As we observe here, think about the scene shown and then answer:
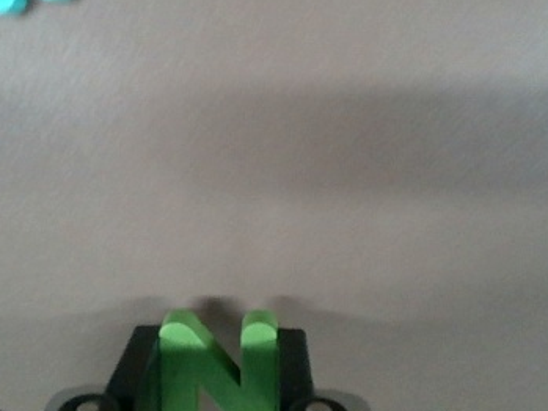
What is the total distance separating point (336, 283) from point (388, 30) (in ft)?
0.236

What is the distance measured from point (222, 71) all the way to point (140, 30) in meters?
0.025

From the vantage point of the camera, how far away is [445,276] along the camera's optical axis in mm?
177

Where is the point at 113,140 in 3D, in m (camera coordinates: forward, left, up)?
(0.166, 0.044, 0.018)

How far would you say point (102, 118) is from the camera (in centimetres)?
16.5

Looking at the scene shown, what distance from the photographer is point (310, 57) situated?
0.540 ft

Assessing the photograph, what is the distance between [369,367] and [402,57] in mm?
89

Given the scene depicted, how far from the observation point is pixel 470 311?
179 mm

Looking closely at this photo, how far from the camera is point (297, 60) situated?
0.540 ft

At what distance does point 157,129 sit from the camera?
166mm

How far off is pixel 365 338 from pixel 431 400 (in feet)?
0.090

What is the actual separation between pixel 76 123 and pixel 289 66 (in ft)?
0.200

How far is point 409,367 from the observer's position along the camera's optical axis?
18.1cm

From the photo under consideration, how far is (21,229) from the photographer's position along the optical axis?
0.170 metres

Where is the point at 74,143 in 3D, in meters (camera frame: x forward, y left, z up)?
(0.166, 0.055, 0.017)

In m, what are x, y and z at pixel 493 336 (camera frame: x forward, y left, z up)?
(0.181, -0.063, -0.037)

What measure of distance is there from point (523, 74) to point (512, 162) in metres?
0.025

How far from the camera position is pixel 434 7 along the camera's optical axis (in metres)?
0.163
